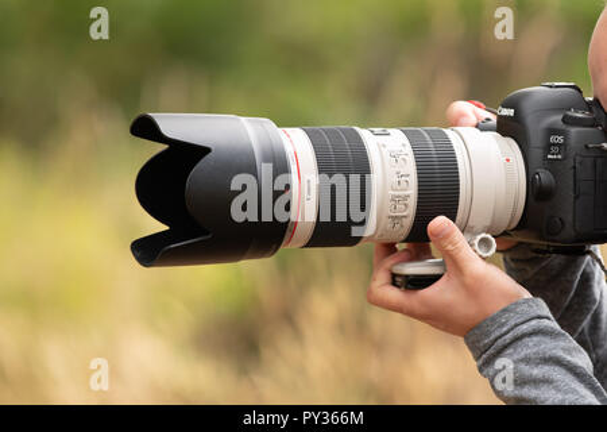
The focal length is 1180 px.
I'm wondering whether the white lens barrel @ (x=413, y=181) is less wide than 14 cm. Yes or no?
yes
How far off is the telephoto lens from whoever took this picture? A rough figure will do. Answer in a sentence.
The camera is separated from the telephoto lens by 83 cm.
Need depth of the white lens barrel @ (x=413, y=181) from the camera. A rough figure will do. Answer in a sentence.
Looking through the camera, the white lens barrel @ (x=413, y=181) is about 86 cm away.
